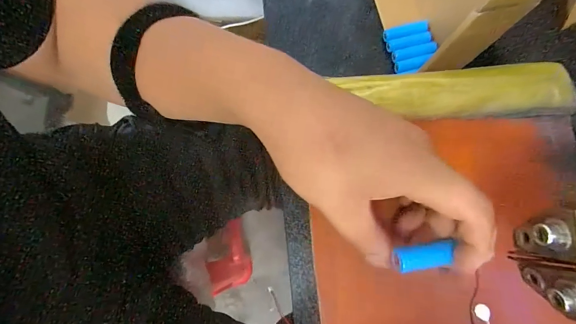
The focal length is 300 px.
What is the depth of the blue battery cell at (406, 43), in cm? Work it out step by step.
Edge pixels: (386, 47), (431, 35)
Physical size ~ 5.6 cm
Apparent size = sqrt((431 - 386)**2 + (47 - 35)**2) = 47 px
Distance = focal length * physical size / apparent size = 300 * 5.6 / 47 = 35.7 cm
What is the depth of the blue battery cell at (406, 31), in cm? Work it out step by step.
Edge pixels: (383, 35), (428, 24)
Physical size ~ 5.6 cm
Apparent size = sqrt((428 - 383)**2 + (35 - 24)**2) = 46 px
Distance = focal length * physical size / apparent size = 300 * 5.6 / 46 = 36.5 cm
